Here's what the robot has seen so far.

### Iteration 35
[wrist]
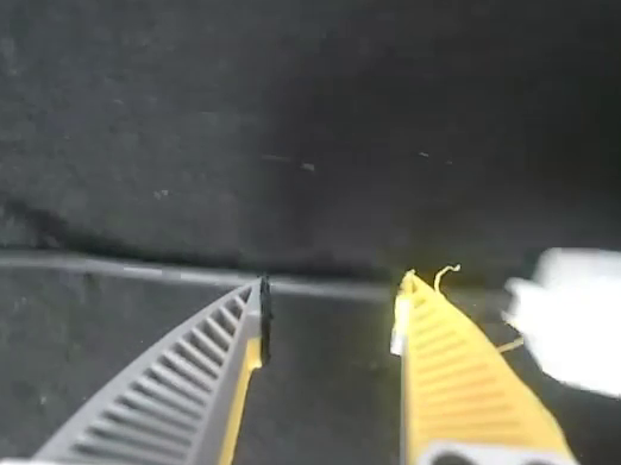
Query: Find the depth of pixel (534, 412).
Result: 3.5 in

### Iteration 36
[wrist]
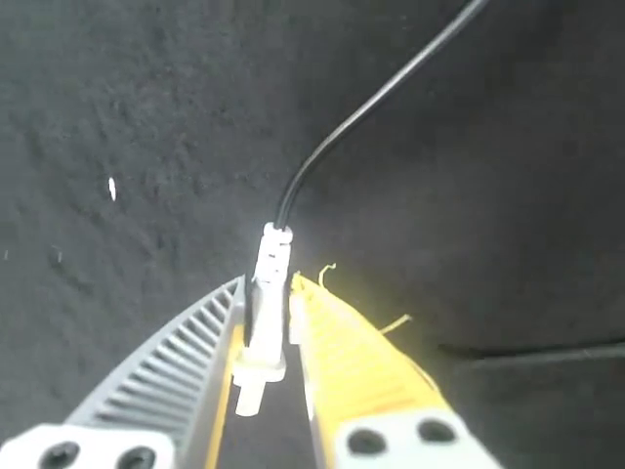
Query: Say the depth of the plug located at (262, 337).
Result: 5.2 in
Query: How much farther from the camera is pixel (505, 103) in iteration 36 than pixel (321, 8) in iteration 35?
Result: 1.3 in
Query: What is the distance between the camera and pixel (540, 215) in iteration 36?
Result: 6.6 in

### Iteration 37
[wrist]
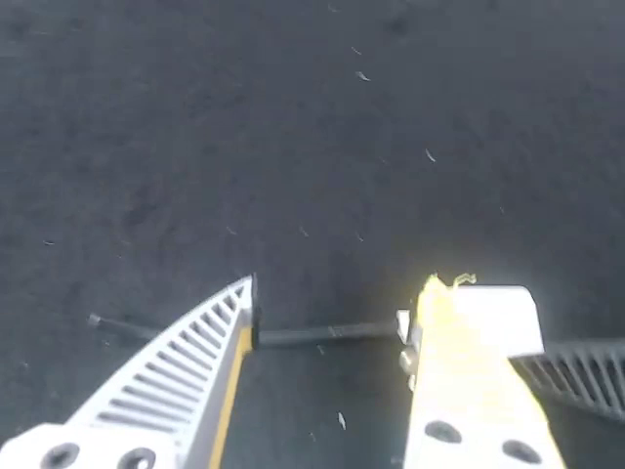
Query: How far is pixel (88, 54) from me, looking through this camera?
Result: 11.0 in

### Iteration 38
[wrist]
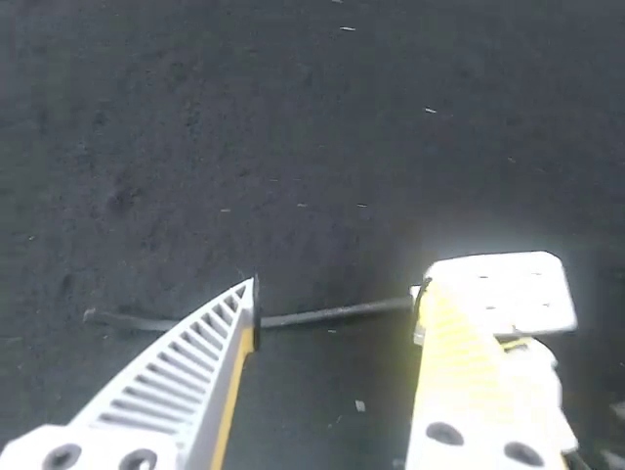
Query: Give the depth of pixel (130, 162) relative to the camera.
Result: 9.0 in
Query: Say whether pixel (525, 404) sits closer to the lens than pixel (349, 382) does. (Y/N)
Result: Y
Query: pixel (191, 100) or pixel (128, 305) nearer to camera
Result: pixel (128, 305)

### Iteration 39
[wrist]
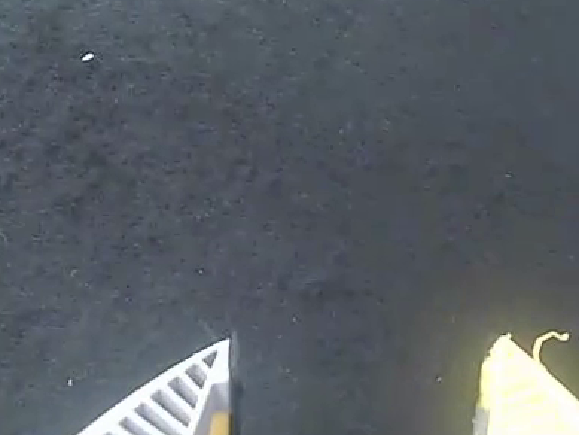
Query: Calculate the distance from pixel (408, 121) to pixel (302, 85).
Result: 1.7 in
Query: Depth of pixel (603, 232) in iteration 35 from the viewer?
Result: 5.4 in
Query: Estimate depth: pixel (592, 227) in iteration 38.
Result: 8.3 in
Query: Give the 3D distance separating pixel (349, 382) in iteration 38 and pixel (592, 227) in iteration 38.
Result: 5.4 in
